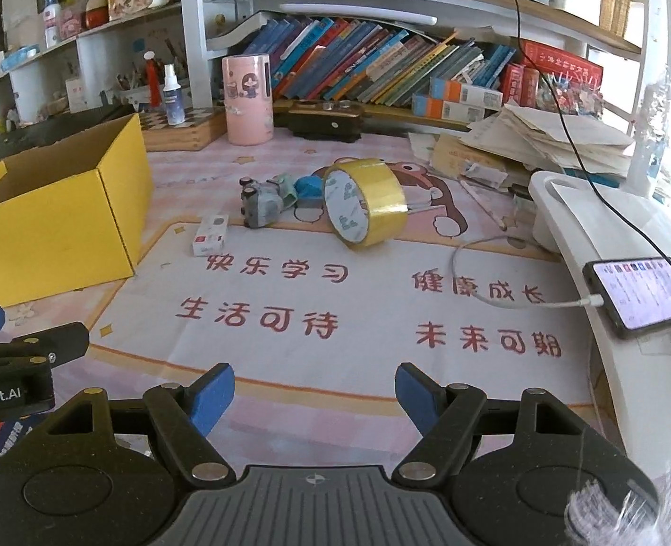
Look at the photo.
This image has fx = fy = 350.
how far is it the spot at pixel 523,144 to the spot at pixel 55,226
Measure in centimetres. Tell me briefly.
It comes to 63.8 cm.
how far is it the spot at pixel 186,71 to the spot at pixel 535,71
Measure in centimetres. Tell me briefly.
It comes to 85.3 cm.
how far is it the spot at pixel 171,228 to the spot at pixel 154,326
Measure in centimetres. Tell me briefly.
It comes to 15.4 cm.
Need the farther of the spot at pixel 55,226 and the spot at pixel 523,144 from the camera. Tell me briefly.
That would be the spot at pixel 523,144.
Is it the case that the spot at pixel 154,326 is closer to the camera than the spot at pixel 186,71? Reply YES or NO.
YES
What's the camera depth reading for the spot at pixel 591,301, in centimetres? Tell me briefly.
Around 22.1 cm.
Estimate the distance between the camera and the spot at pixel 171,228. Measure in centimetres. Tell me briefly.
About 37.3 cm.
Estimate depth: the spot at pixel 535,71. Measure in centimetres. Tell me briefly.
Approximately 57.6 cm.
